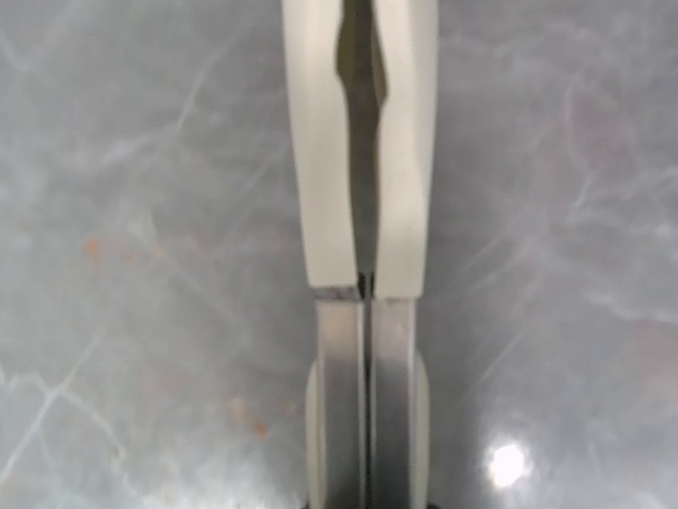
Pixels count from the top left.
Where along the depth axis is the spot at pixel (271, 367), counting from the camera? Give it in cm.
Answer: Somewhere near 9.1 cm.
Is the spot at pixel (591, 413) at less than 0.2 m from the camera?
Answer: yep
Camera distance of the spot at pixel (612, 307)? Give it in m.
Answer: Looks like 0.085 m.
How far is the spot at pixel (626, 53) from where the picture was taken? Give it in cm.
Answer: Estimated at 8.0 cm.
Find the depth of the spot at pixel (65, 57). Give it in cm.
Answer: About 8.6 cm.
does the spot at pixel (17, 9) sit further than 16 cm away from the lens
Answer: nope
